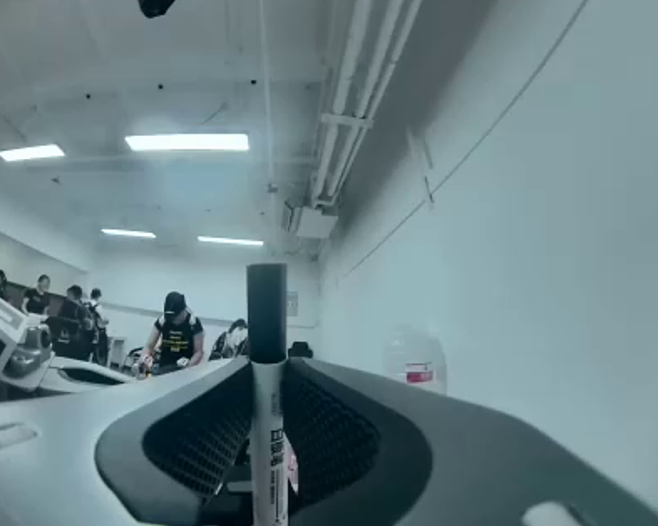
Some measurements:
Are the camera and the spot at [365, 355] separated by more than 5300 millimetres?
no
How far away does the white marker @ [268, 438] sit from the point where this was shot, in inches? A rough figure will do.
roughly 4 inches
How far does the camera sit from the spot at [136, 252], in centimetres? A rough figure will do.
roughly 454 centimetres
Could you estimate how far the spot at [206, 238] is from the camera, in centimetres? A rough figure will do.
roughly 438 centimetres
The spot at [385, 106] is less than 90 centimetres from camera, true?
no
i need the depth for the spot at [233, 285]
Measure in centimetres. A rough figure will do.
roughly 487 centimetres
